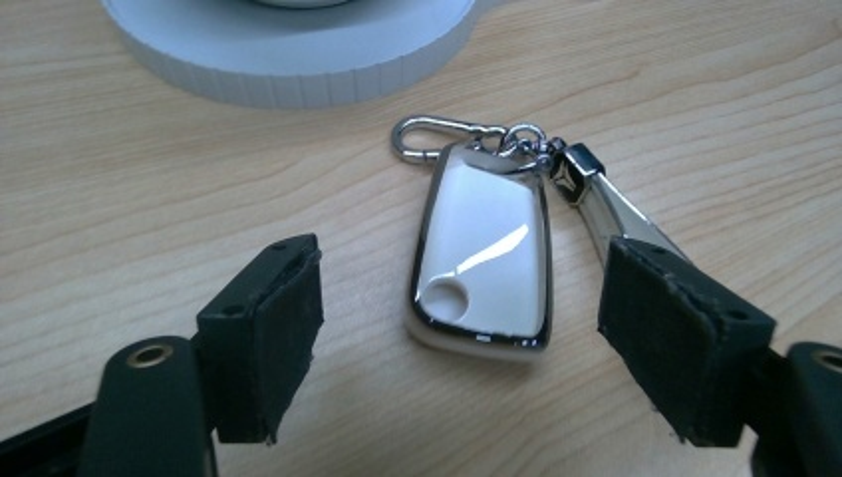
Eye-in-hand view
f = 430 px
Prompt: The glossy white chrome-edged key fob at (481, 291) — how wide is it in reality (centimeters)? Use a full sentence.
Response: The width of the glossy white chrome-edged key fob at (481, 291) is 3.9 cm.

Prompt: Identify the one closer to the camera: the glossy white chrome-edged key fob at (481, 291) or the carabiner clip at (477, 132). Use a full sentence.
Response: Weighing the glossy white chrome-edged key fob at (481, 291) against the carabiner clip at (477, 132) for camera distance, the nearer is the glossy white chrome-edged key fob.

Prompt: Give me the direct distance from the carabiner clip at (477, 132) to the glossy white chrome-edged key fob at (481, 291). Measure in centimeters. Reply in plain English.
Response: Straight-line distance, the carabiner clip at (477, 132) to the glossy white chrome-edged key fob at (481, 291): 6.7 cm.

